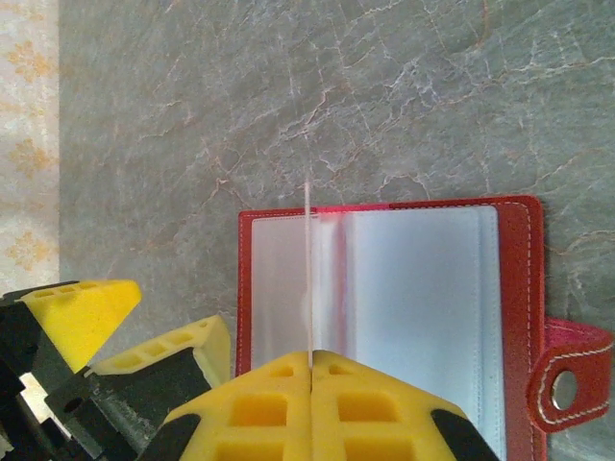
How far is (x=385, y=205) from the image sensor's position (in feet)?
0.549

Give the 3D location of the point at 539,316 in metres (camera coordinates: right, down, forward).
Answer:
(0.077, 0.030, 0.125)

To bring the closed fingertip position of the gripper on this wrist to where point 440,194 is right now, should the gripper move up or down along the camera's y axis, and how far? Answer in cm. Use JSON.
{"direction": "up", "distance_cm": 4.8}

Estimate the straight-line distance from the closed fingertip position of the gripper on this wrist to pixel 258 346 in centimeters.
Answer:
14.7

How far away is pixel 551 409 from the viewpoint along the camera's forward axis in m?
0.118

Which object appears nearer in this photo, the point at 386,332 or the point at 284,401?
the point at 284,401

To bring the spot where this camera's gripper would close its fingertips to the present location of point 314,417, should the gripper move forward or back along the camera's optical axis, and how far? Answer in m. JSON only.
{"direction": "back", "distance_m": 0.031}

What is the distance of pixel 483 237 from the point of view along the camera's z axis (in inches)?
5.43

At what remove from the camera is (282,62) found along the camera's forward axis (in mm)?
214

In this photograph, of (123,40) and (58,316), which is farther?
(123,40)

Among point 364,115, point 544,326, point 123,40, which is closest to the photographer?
point 544,326

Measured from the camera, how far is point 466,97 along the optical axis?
14.2 centimetres

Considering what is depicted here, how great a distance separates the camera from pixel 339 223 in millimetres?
182

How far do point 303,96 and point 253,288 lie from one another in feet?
0.385

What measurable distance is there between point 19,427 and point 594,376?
0.209m

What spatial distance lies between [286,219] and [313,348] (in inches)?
2.77

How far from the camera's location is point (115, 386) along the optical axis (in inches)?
5.09

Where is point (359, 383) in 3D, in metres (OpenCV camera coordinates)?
(0.009, 0.031, 0.073)

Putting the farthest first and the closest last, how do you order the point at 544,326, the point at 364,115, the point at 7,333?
the point at 7,333 > the point at 364,115 > the point at 544,326

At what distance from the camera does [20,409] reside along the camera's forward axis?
158mm

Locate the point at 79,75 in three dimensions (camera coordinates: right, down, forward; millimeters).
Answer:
(-303, -199, 486)

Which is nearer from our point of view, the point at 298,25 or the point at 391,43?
the point at 391,43

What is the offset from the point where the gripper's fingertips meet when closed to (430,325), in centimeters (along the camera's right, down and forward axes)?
(4.7, 0.4, 5.6)

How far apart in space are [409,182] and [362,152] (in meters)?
0.029

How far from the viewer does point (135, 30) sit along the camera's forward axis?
0.357 metres

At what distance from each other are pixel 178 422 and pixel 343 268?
124mm

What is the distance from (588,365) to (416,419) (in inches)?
3.41
